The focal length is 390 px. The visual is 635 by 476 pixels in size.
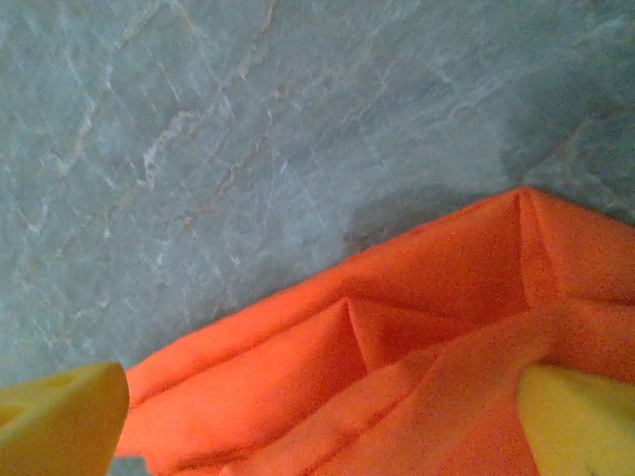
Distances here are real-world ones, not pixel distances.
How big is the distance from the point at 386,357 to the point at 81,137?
0.167 meters

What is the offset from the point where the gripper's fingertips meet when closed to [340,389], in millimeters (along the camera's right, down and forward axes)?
(6, 14, 30)

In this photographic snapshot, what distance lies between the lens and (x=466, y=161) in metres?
0.098

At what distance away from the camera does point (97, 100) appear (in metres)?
0.166

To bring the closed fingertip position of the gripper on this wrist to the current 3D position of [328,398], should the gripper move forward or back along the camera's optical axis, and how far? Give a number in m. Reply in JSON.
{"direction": "forward", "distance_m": 0.032}

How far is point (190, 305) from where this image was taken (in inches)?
6.62

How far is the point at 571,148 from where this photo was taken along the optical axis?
86 millimetres

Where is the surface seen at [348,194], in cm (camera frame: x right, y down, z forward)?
(0.8, -1.2, 11.7)

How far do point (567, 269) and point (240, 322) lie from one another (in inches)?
4.12

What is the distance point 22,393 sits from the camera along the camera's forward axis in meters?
0.074

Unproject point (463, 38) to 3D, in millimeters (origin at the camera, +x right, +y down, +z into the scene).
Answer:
(34, -47, 91)

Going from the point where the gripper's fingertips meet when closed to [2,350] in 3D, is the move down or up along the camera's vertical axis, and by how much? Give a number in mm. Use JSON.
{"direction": "down", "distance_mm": 55}

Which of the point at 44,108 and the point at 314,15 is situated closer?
the point at 314,15

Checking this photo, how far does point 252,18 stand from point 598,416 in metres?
0.131

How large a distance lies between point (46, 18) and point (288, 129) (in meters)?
0.136

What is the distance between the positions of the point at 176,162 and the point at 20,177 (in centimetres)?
13.1

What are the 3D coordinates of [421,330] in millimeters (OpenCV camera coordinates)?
(28, 27, 107)

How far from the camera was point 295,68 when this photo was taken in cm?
11.5

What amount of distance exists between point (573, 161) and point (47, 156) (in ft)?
0.748

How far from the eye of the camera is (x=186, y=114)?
142 mm

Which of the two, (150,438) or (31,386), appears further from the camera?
(150,438)

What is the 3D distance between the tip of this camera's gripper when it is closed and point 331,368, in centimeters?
3.1

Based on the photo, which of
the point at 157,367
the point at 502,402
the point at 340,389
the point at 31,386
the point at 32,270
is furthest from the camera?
the point at 32,270

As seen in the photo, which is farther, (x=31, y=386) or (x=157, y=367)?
(x=157, y=367)

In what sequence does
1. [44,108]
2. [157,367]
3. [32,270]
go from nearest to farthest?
[157,367], [44,108], [32,270]

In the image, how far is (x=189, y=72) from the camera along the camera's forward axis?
0.136m

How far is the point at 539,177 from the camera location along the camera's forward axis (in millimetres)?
91
